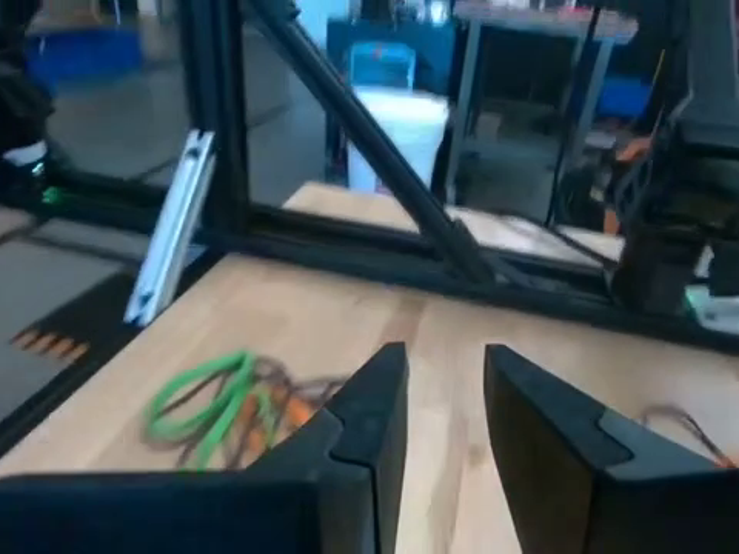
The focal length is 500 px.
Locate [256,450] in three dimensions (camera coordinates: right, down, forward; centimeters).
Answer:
(-6.2, 9.5, 27.7)

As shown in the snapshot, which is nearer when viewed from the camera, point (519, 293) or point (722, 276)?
point (722, 276)

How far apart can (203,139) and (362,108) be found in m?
0.13

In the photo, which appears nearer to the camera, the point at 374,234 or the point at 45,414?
the point at 45,414

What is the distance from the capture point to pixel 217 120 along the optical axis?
0.40 m

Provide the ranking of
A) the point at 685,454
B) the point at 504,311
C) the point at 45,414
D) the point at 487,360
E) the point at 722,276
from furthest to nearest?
the point at 504,311
the point at 45,414
the point at 722,276
the point at 487,360
the point at 685,454

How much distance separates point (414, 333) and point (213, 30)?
0.27m

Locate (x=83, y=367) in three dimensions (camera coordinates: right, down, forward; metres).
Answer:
(-0.182, 0.058, 0.326)

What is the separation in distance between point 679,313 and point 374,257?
0.828ft

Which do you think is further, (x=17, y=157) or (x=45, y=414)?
(x=17, y=157)

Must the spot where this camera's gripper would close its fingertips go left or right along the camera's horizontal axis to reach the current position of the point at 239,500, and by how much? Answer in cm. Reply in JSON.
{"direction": "left", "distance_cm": 2.5}

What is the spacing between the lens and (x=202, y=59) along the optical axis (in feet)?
1.23

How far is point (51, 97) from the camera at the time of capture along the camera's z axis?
49.7 centimetres

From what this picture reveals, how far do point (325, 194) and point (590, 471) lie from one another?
0.56 metres

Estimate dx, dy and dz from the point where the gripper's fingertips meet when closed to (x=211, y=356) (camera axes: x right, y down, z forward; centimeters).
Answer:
(-12.2, 3.5, 23.4)

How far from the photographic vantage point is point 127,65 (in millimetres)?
3604

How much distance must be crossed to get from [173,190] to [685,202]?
37.1 centimetres

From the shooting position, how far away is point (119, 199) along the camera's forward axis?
504 millimetres

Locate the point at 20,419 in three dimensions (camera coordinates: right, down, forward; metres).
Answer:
(-0.194, 0.079, 0.285)

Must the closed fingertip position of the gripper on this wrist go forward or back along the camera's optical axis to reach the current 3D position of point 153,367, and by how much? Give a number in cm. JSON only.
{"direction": "forward", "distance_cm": 22.1}

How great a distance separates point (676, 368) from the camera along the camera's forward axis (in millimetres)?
367

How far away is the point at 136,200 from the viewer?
49.9cm

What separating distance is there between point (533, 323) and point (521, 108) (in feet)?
7.48

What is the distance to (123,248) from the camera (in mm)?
461

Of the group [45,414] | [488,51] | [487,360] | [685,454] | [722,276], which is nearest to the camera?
[685,454]

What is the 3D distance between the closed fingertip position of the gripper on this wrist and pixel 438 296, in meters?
0.32

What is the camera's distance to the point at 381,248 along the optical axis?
46.2 centimetres
